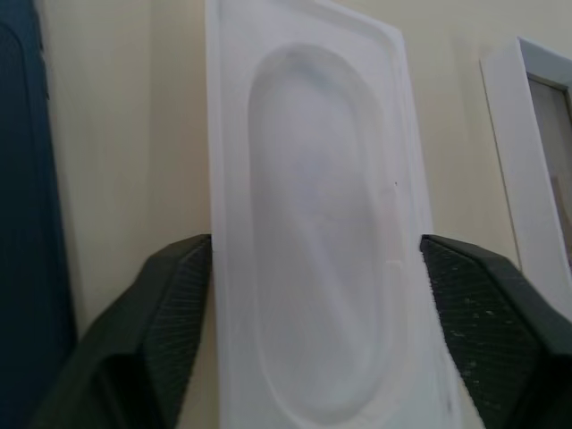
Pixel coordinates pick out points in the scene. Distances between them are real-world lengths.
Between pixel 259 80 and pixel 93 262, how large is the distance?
0.254 feet

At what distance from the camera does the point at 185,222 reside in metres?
0.096

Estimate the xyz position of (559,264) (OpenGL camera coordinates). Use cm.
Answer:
(13.2, -2.4, -16.7)

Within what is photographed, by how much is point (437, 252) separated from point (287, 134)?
0.065 metres

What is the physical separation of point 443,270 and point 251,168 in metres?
0.063

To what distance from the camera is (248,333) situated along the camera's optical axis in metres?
0.096

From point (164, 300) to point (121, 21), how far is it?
86mm

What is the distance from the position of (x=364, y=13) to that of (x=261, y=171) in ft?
0.289

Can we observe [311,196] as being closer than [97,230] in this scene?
No

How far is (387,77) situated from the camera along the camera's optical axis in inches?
5.71

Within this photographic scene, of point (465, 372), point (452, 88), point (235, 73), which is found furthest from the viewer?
point (452, 88)

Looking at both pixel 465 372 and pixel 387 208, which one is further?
pixel 387 208

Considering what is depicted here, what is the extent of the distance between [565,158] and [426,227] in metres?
0.154

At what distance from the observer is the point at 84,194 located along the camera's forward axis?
88mm

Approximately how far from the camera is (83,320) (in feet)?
0.271

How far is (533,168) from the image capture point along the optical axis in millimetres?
179

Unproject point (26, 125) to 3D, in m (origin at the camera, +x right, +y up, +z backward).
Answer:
(-0.061, 0.021, -0.081)

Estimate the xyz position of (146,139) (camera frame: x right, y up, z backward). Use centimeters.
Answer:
(-3.9, 2.2, -9.8)

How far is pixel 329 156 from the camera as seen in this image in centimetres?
13.7

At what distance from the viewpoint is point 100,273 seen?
8.6 cm

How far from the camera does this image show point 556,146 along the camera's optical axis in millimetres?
221

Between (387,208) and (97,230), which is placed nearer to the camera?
(97,230)

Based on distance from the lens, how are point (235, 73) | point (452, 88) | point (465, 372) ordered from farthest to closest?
1. point (452, 88)
2. point (235, 73)
3. point (465, 372)
